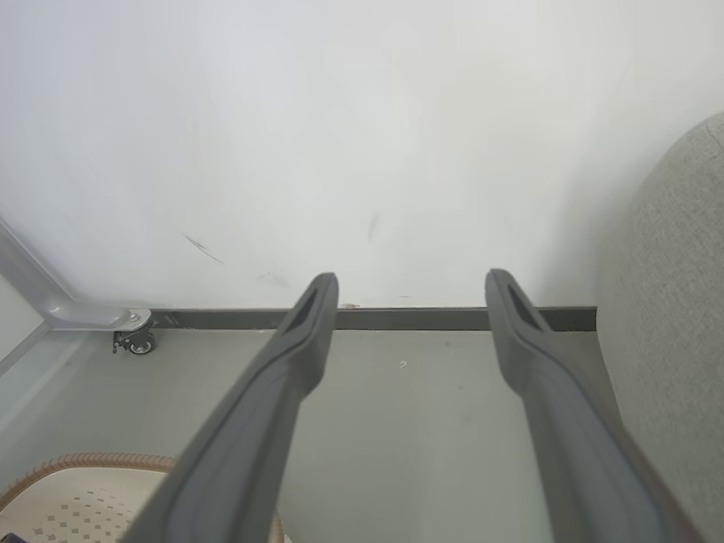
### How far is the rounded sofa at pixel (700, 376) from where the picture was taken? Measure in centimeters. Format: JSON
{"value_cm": 17.4}

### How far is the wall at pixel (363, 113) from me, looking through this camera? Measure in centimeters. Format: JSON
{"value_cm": 35.4}

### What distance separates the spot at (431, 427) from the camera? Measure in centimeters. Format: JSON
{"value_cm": 43.1}

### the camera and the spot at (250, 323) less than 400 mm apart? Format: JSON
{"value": false}

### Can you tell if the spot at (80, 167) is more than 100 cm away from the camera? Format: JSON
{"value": false}

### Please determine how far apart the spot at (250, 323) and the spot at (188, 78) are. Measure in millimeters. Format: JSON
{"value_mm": 370}

